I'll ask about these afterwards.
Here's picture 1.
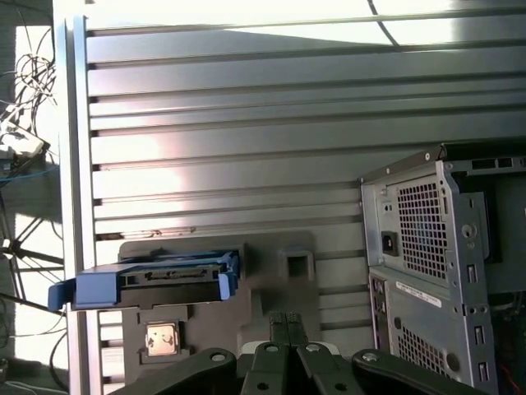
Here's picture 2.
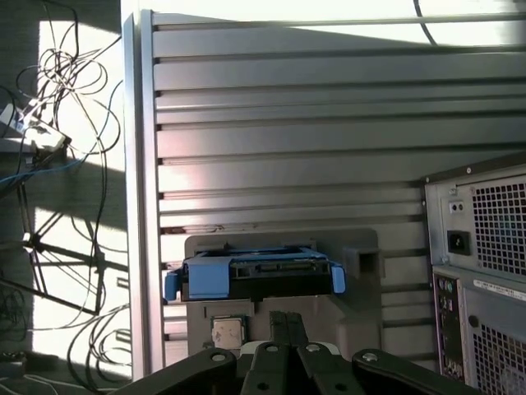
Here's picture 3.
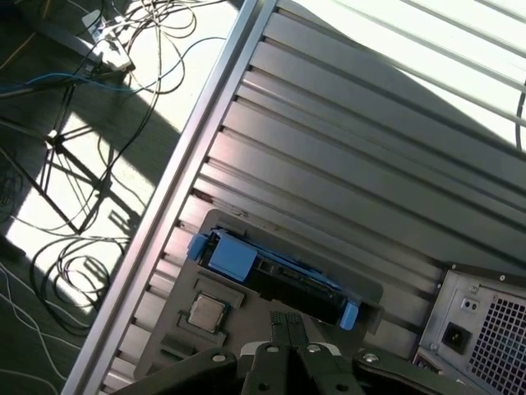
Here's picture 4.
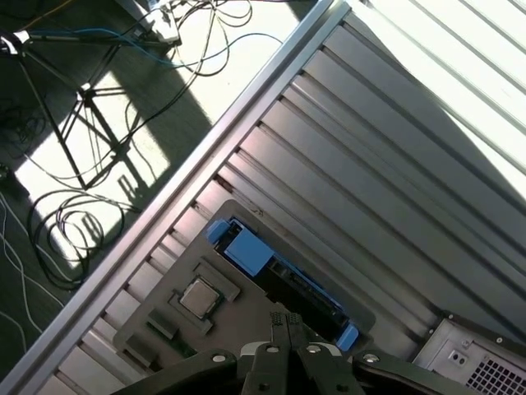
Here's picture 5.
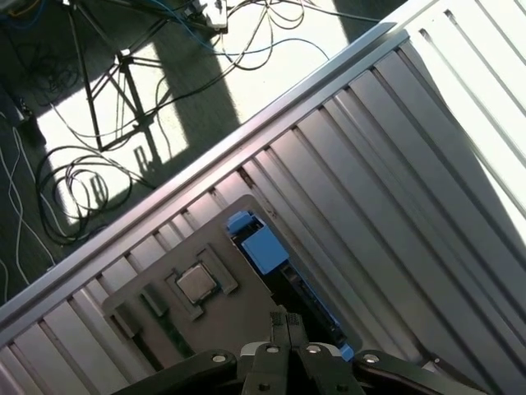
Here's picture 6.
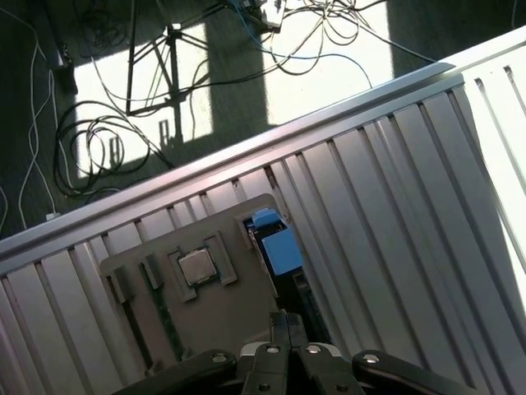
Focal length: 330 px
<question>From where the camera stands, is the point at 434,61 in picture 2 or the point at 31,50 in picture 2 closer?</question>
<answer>Pretty sure it's the point at 434,61 in picture 2.</answer>
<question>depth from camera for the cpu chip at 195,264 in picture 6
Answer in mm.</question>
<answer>It's about 348 millimetres away.</answer>
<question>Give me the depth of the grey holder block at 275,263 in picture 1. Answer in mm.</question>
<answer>Around 367 millimetres.</answer>
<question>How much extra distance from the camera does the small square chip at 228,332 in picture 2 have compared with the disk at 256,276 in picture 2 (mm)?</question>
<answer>Roughly 130 millimetres.</answer>
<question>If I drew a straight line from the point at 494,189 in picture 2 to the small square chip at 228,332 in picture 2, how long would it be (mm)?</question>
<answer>Straight line: 291 millimetres.</answer>
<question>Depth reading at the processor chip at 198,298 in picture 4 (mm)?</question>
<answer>The camera is 348 millimetres from the processor chip at 198,298 in picture 4.</answer>
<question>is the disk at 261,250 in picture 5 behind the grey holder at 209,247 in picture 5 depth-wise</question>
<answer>no</answer>
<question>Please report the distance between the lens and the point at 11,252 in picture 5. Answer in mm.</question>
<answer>1187 millimetres, roughly.</answer>
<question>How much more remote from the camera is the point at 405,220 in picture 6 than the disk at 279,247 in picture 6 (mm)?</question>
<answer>167 millimetres behind.</answer>
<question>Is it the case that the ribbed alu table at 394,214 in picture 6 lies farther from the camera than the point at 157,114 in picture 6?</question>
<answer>no</answer>
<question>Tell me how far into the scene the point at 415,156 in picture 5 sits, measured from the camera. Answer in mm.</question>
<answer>Roughly 385 millimetres.</answer>
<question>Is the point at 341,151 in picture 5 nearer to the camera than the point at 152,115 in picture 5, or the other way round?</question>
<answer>The point at 341,151 in picture 5 is nearer the lens.</answer>
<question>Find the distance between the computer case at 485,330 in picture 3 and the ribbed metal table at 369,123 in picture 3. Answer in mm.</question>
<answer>My estimate is 243 millimetres.</answer>
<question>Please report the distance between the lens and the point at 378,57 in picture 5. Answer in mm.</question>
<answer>Maybe 387 millimetres.</answer>
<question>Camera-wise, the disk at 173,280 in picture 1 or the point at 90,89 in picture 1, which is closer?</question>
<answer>The nearer one is the disk at 173,280 in picture 1.</answer>
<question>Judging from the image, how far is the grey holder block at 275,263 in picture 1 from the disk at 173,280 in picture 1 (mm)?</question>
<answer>That's roughly 170 millimetres.</answer>
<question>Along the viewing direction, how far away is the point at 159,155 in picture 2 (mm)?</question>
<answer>Maybe 375 millimetres.</answer>
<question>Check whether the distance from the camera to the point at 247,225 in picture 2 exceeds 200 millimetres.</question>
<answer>yes</answer>
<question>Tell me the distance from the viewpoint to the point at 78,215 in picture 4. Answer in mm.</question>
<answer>Estimated at 1210 millimetres.</answer>
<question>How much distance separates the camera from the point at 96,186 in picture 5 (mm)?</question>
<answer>1203 millimetres, roughly.</answer>
